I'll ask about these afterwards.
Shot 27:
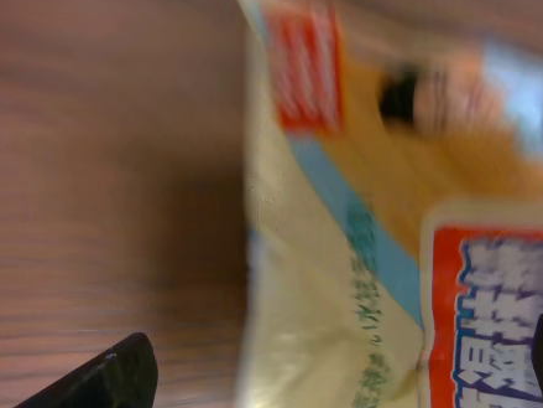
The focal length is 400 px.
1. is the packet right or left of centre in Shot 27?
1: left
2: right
2
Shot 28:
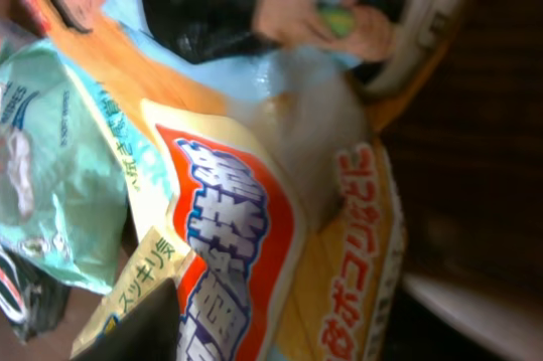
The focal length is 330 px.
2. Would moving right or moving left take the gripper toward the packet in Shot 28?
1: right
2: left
2
